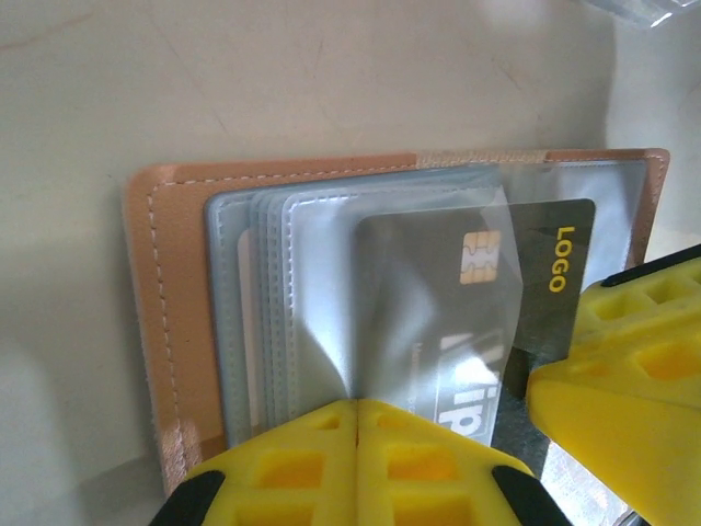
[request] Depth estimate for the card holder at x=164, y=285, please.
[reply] Roughly 0.071 metres from the viewpoint.
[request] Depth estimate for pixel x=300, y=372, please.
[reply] Roughly 0.083 metres from the viewpoint.
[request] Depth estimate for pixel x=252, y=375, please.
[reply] Roughly 0.081 metres from the viewpoint.
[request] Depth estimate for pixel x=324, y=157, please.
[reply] Roughly 0.084 metres from the viewpoint.
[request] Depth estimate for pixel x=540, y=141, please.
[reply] Roughly 0.121 metres from the viewpoint.
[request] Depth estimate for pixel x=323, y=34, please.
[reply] Roughly 0.078 metres from the viewpoint.
